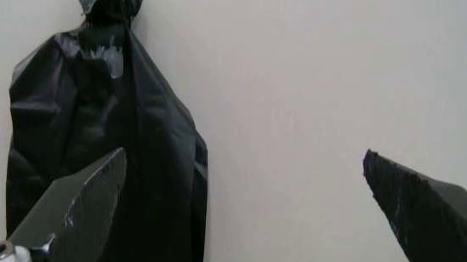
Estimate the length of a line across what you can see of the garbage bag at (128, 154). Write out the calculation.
Actual span ≈ 29.3 cm
Endpoints: (9, 150), (207, 157)
Span in the image = sqrt((207 - 9)^2 + (157 - 150)^2) = 198 px
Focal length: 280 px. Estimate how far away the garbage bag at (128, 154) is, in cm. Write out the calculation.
Distance from the camera = focal length * actual span / span in the image = 280 * 29.3 / 198 = 41.4 cm
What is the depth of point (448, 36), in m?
0.36
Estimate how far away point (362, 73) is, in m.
0.38
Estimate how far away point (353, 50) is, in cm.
37.6
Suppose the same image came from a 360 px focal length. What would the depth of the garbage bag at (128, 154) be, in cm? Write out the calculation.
Distance from the camera = focal length * actual span / span in the image = 360 * 29.3 / 198 = 53.3 cm
